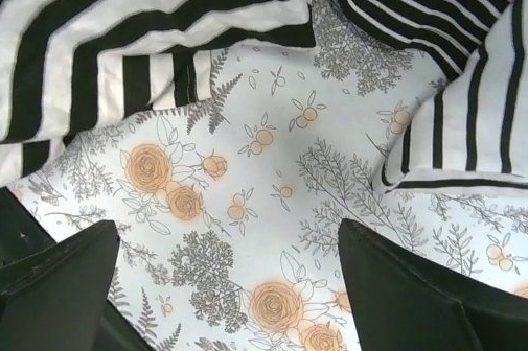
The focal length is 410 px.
Hit the broad-striped garment at (40, 32) from its right side, as seen in the image: would it move toward the picture's middle?
no

Cropping away the half of the image without the part of the black-and-white striped garment at (488, 136), which half would be kept, right or left?
right

